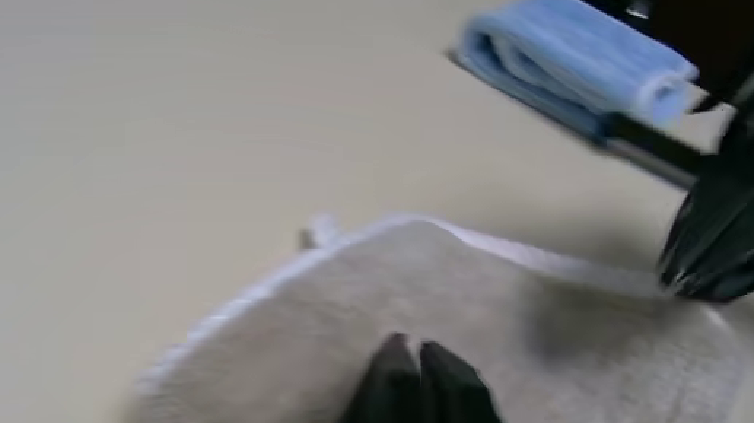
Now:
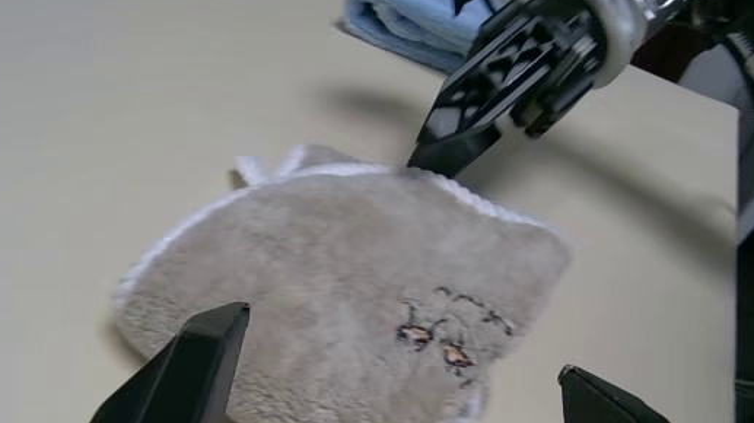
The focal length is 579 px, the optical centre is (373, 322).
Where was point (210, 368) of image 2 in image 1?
on the gripper
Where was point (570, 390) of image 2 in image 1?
on the gripper
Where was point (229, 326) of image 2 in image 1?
on the gripper
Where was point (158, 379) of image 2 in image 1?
on the gripper
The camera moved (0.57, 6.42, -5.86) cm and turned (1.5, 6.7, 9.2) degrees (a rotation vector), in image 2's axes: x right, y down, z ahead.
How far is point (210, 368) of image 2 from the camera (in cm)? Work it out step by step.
In image 1: it moves with the camera, so can't triangulate
Depth ~ 8.8 cm
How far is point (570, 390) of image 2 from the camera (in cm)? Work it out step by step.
In image 1: it moves with the camera, so can't triangulate
Depth ~ 12.3 cm
